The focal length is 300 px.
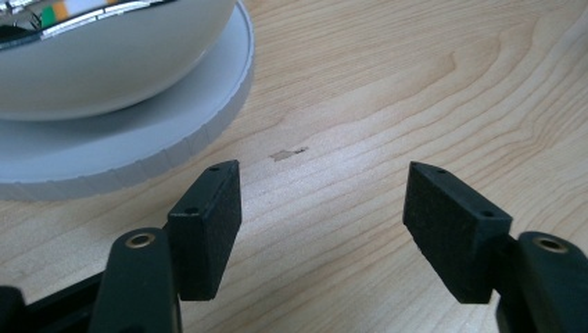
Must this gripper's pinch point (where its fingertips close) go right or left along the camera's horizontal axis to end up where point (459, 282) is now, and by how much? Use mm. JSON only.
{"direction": "right", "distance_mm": 31}

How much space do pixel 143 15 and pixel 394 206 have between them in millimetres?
121

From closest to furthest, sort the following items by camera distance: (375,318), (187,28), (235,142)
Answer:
(187,28) < (375,318) < (235,142)

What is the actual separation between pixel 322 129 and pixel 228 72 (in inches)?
2.18

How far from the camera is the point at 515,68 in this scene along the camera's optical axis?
0.677 ft

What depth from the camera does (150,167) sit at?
0.409ft

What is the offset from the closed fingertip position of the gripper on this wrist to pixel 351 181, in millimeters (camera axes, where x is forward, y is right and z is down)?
(31, 18, -1)

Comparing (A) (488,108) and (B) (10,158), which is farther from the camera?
(A) (488,108)

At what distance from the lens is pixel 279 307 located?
11.3 centimetres

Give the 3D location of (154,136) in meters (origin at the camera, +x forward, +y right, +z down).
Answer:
(0.126, -0.058, -0.013)

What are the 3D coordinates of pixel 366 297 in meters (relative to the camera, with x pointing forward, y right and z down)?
(0.119, 0.029, 0.052)

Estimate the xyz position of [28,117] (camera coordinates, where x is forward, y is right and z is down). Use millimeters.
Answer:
(89, -80, -15)

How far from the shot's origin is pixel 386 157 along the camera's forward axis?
0.154 metres

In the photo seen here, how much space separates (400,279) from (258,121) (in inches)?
3.86

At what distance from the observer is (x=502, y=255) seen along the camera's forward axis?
66 millimetres

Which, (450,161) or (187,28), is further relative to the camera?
(450,161)

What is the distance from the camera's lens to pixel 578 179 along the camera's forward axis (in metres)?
0.166

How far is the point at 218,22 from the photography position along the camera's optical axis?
0.106m

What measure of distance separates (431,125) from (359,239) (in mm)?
83

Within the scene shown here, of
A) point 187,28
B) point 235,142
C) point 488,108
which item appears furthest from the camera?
point 488,108

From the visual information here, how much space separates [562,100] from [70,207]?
0.932ft

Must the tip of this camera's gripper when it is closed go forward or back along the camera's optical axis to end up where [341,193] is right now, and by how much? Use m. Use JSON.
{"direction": "forward", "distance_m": 0.027}

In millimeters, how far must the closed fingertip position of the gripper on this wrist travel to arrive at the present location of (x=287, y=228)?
27

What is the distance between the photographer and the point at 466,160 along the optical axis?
0.528ft

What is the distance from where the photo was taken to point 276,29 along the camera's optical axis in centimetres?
19.1

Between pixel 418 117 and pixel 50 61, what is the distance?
16.3 centimetres

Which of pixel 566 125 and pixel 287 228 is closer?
pixel 287 228
